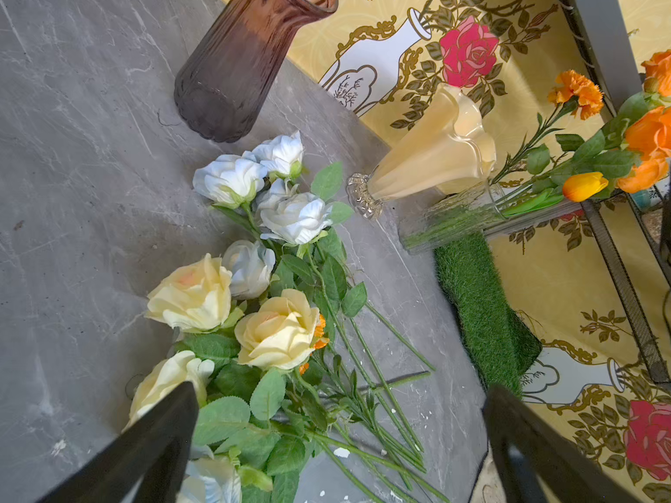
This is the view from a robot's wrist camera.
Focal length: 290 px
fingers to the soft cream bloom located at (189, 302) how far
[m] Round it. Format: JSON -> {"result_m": 0.18}
